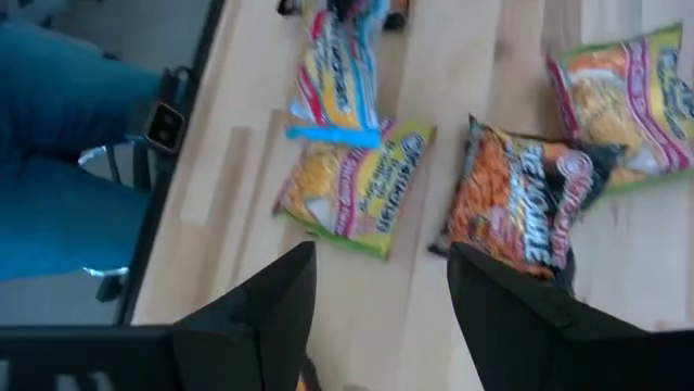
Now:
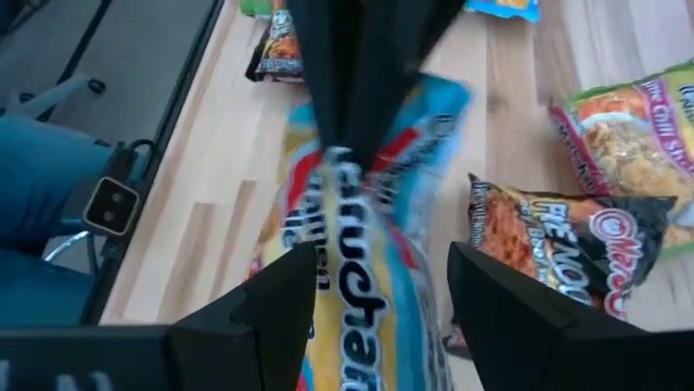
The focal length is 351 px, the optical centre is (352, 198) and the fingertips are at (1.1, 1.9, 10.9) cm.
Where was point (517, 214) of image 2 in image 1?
[503, 152]
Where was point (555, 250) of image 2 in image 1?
[527, 182]
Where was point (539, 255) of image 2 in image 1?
[514, 185]
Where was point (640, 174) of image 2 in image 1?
[606, 124]
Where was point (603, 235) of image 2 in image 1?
[566, 172]
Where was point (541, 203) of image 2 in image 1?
[523, 144]
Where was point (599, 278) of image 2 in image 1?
[554, 204]
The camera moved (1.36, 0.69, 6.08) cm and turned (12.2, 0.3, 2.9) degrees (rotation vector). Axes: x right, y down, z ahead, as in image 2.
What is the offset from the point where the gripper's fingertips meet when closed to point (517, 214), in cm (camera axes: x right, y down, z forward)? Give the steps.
In image 1: (503, 152)
Lens distortion: small
With the camera's turn undone = (503, 152) rotated by (-12.2, -0.3, -2.9) degrees = (499, 220)
Disparity in x = 499 - 517 = -18 px
Pixels from centre = 499 - 352 = 147 px
Depth = (focal length · move right - pixels from centre · move ahead) / disparity = (351 · 1.36 - 147 · 6.08) / (-18) = (477.36 - 893.76) / (-18) = -416.4 / (-18) = 23.1 cm
Right of the camera = (x - centre x) · depth / focal length = (517 - 352) · 23.1 / 351 = 10.9 cm
Down from the camera = (y - centre y) · depth / focal length = (214 - 198) · 23.1 / 351 = 1.1 cm
Offset = (right, down, depth) - fingertips = (10.9, 1.1, 23.1) - (1.1, 1.9, 10.9) = (9.8, -0.8, 12.2) cm
Is that point where the fingertips would close? no
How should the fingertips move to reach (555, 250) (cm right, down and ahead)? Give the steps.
In image 1: (527, 182)
Lens distortion: small
With the camera's turn undone = (527, 182) rotated by (-12.2, -0.3, -2.9) degrees = (527, 248)
Disparity in x = 527 - 555 = -28 px
Pixels from centre = 527 - 352 = 175 px
Depth = (focal length · move right - pixels from centre · move ahead) / disparity = (351 · 1.36 - 175 · 6.08) / (-28) = (477.36 - 1064) / (-28) = -586.64 / (-28) = 21.0 cm
Right of the camera = (x - centre x) · depth / focal length = (555 - 352) · 21.0 / 351 = 12.1 cm
Down from the camera = (y - centre y) · depth / focal length = (250 - 198) · 21.0 / 351 = 3.1 cm
Offset = (right, down, depth) - fingertips = (12.1, 3.1, 21.0) - (1.1, 1.9, 10.9) = (11.0, 1.2, 10.1) cm
Is that point where the fingertips would close? no
